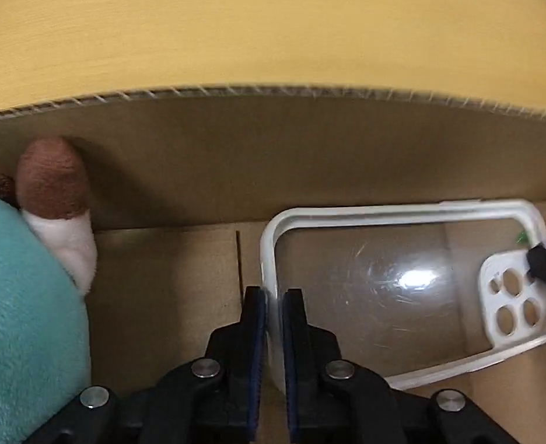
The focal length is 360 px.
Tell me if the cardboard box at [271, 144] is farther away than pixel [508, 427]. Reply YES or NO. NO
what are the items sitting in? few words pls a cardboard box
Is the gap between the camera and pixel [55, 77] smaller than 39cm? Reply YES or NO. YES
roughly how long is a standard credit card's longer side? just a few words about 8.6 cm
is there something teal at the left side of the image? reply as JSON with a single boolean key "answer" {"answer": true}
Which object has the greater depth, pixel [205, 114] or pixel [521, 263]? Pixel [521, 263]
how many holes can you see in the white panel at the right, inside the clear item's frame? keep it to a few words four holes
How far from the camera would you say pixel [132, 318] is? 12.7cm
